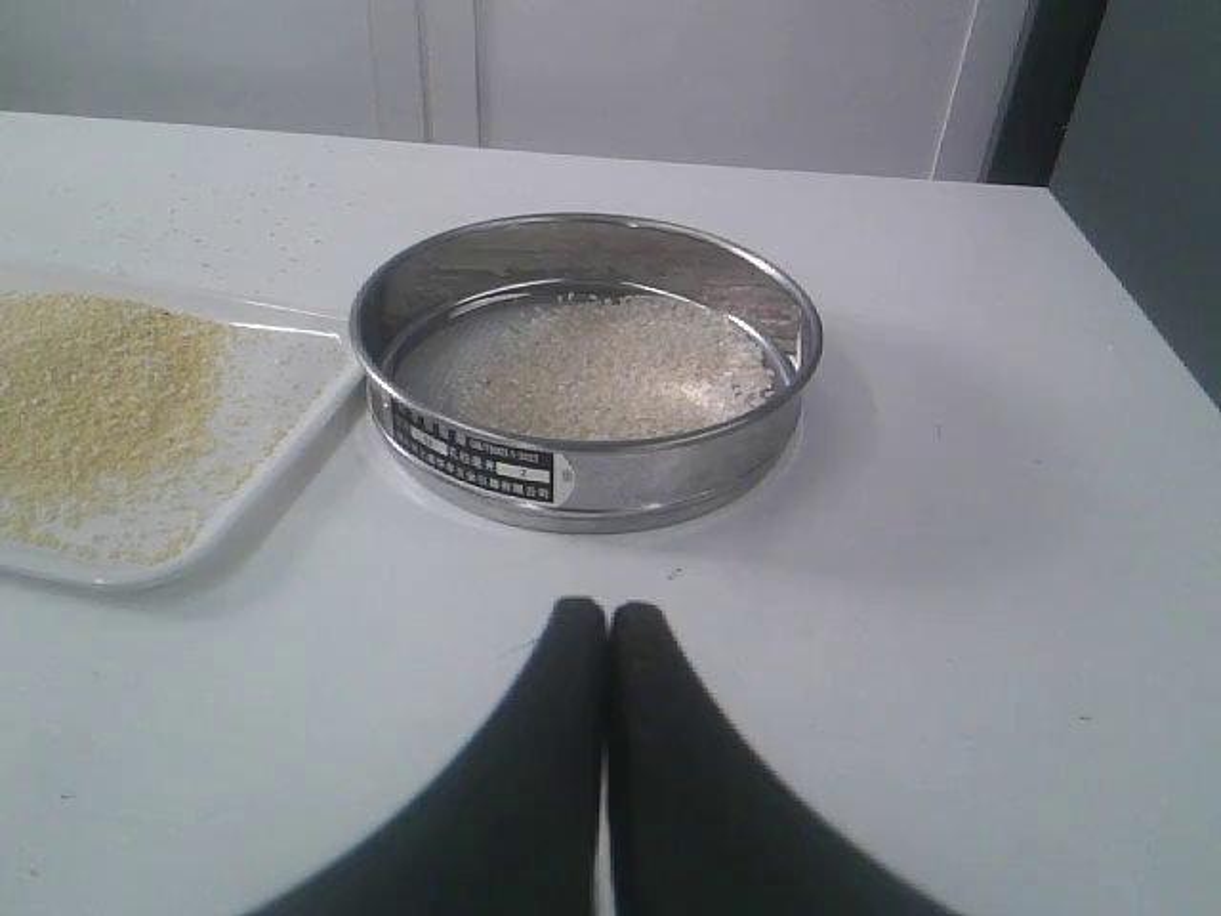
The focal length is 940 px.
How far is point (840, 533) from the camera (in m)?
0.374
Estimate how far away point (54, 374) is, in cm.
42.5
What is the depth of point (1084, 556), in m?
0.369
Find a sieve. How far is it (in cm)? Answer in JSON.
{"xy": [460, 287], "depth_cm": 48.8}
